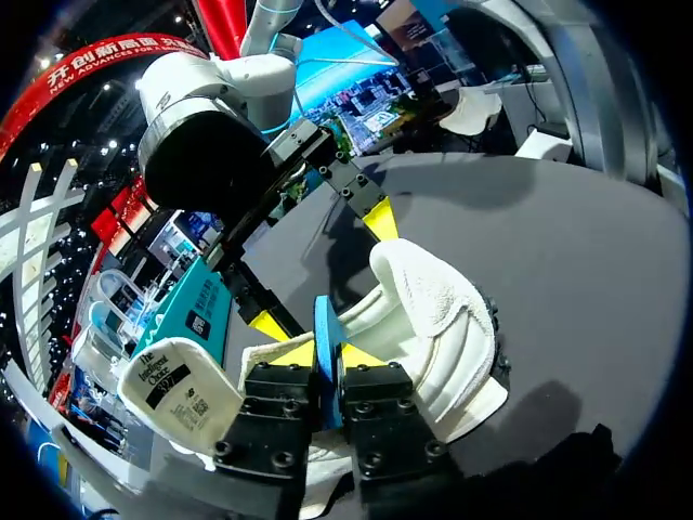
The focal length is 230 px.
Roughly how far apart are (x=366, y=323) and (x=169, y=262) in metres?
6.653

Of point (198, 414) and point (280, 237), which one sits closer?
point (198, 414)

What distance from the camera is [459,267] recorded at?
0.691 feet

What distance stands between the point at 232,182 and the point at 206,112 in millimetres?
61

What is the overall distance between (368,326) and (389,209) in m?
0.069

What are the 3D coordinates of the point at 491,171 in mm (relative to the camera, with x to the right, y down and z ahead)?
(231, -133, 273)

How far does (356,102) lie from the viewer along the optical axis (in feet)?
6.080

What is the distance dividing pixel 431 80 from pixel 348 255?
491.3 cm

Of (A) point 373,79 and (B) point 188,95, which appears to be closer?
(B) point 188,95

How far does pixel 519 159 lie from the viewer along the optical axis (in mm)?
244

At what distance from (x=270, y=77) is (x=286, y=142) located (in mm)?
171

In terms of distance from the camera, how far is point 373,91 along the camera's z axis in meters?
1.863

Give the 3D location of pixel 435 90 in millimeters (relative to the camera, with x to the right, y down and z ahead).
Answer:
(1883, -3271, 3257)

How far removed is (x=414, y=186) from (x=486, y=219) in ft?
0.612

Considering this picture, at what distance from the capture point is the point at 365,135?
199.3cm

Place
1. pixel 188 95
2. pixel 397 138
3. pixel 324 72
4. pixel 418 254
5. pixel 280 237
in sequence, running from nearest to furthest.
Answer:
1. pixel 418 254
2. pixel 188 95
3. pixel 280 237
4. pixel 324 72
5. pixel 397 138

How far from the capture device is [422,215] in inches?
12.36

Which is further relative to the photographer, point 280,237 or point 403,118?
point 403,118

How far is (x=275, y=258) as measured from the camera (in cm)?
58.1

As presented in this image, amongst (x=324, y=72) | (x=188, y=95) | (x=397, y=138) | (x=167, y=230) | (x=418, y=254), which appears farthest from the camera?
(x=167, y=230)

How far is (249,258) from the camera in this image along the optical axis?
2.509 ft

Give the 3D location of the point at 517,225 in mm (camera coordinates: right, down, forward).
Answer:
(190, -35, 188)

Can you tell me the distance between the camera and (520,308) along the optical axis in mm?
138
